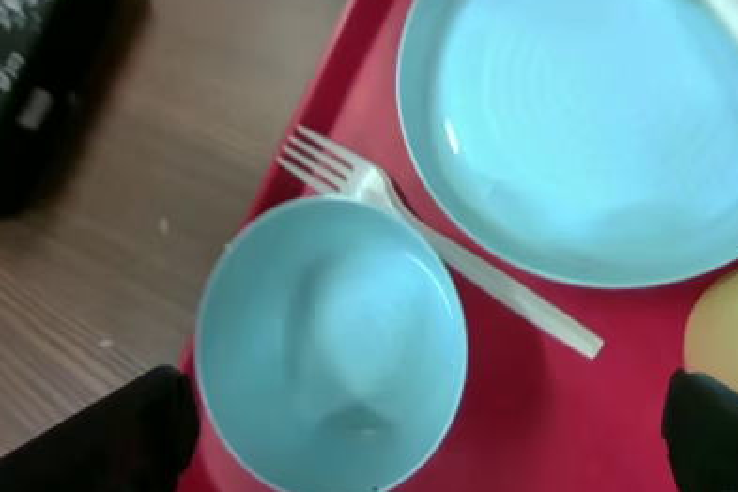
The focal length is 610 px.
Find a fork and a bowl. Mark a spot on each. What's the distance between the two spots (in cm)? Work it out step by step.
Fork: at (329, 168), depth ≈ 30.5 cm
Bowl: at (333, 346), depth ≈ 28.9 cm
Gap across the image ≈ 8.5 cm
Depth gap = 30.5 − 28.9 = 1.6 cm
Total distance = √(gap across the image² + depth gap²) = √(8.5² + 1.6²) = 8.6 cm
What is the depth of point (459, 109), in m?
0.287
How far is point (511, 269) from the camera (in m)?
0.274
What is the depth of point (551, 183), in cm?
26.9
